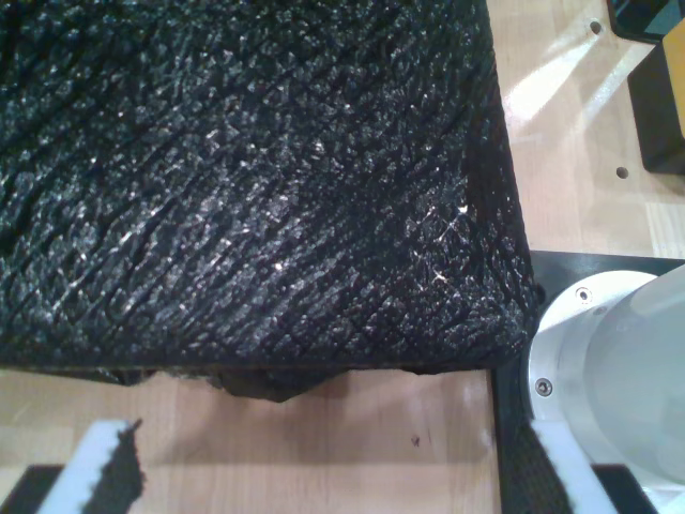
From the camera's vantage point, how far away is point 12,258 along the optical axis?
206mm

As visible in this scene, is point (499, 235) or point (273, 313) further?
point (499, 235)

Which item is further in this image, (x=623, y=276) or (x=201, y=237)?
(x=623, y=276)

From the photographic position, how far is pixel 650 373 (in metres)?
0.255

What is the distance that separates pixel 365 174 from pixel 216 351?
0.083 meters

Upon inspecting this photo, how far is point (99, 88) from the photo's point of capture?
0.233 m

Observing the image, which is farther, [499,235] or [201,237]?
[499,235]

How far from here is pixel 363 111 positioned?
0.250 metres

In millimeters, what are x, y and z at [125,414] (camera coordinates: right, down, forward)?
(-97, 68, 292)

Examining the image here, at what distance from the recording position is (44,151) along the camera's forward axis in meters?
0.220

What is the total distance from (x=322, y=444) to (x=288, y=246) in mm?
120

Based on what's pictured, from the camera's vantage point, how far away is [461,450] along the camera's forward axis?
1.023ft

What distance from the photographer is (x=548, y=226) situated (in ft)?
1.173

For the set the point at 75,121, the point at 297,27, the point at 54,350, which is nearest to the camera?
the point at 54,350

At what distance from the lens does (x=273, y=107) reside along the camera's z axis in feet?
0.796

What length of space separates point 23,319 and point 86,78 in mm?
88

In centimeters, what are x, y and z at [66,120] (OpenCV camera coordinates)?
(-9.5, -4.8, 22.6)

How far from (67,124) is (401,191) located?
0.388ft

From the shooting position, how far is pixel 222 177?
0.227 metres

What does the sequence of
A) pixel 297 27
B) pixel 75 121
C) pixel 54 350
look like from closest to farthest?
pixel 54 350, pixel 75 121, pixel 297 27

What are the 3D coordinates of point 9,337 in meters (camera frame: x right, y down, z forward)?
(-0.103, 0.023, 0.203)

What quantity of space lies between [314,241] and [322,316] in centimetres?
2.6

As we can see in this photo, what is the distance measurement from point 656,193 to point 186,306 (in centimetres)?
28.7
